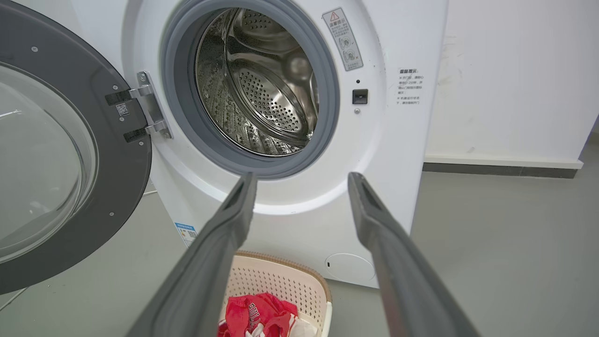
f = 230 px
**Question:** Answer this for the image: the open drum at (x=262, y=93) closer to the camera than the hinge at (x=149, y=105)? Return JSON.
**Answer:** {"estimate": false}

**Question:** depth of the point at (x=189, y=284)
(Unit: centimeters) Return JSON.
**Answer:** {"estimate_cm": 6.2}

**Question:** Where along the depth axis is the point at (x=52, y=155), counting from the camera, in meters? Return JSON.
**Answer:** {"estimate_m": 0.362}

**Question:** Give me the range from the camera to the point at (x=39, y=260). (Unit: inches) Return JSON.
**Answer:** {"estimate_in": 15.3}

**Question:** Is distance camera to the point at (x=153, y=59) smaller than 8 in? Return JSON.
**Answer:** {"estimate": false}

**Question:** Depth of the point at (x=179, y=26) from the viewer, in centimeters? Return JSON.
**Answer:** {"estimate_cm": 37.8}

